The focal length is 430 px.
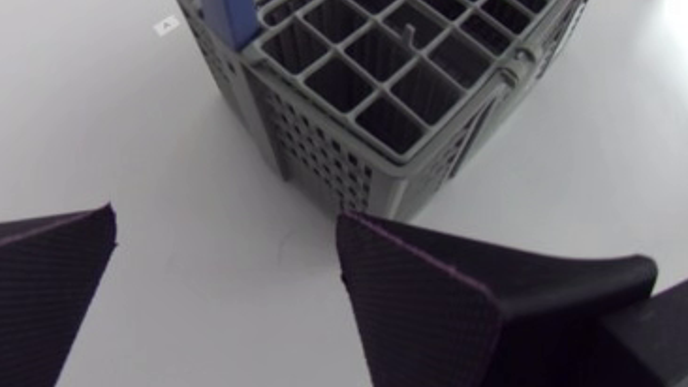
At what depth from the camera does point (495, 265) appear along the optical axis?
66mm

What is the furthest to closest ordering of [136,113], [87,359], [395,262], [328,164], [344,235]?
[136,113] → [87,359] → [328,164] → [344,235] → [395,262]

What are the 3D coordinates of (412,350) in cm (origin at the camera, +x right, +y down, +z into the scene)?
(1.4, 2.9, 7.5)

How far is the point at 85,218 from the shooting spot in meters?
0.086

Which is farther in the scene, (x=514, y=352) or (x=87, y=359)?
(x=87, y=359)

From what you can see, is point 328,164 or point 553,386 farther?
point 328,164

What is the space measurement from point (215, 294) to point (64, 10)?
0.948 ft

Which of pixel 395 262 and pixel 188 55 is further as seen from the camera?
pixel 188 55

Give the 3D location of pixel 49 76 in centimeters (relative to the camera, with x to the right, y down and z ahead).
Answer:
(-22.9, -8.6, 26.7)

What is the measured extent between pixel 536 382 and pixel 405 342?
0.033 m

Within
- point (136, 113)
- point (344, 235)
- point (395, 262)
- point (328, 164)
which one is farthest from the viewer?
point (136, 113)

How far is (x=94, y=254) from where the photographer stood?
3.65 inches

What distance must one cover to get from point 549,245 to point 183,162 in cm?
22.1

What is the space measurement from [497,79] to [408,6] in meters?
0.040

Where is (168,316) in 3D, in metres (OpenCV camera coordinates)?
(-0.090, 0.070, 0.211)

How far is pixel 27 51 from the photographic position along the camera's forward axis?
0.278 meters

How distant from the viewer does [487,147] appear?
0.244 metres

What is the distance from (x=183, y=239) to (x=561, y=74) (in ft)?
0.871

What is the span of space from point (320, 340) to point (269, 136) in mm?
106

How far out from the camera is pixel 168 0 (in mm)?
290

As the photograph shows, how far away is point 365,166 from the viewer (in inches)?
4.86

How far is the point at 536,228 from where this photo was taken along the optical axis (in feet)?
0.747

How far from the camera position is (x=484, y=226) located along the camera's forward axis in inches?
9.01
